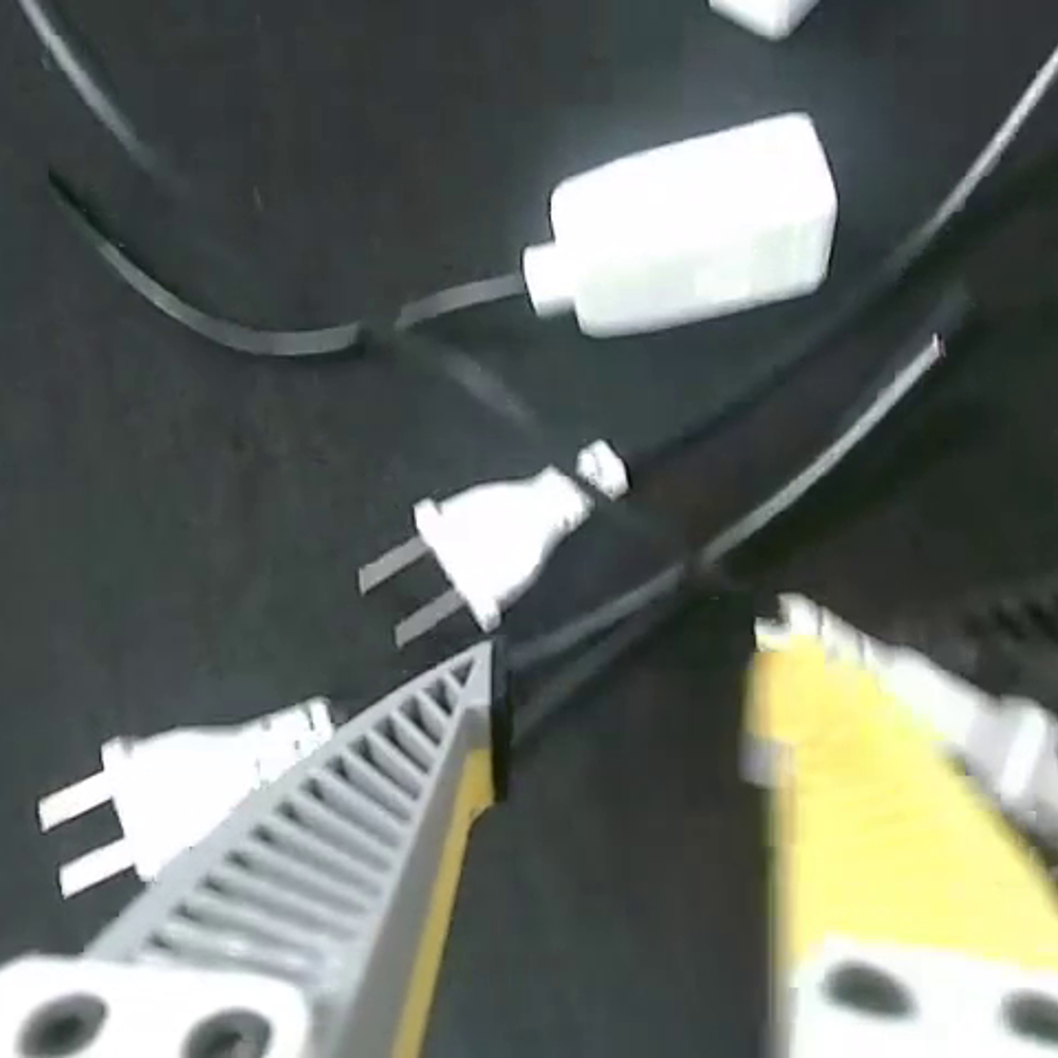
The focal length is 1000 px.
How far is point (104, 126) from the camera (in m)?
0.223
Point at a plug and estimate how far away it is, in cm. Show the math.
Pixel: (713, 225)
Opposite edges: (525, 271), (833, 194)
Size in pixels = √((833 - 525)² + (271 - 194)²) = 317 px
Real size ≈ 5.6 cm
Depth = focal length × real size / size in pixels = 1000 × 5.6 / 317 = 17.7 cm
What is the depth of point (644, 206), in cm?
17.6
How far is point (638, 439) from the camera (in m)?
0.192
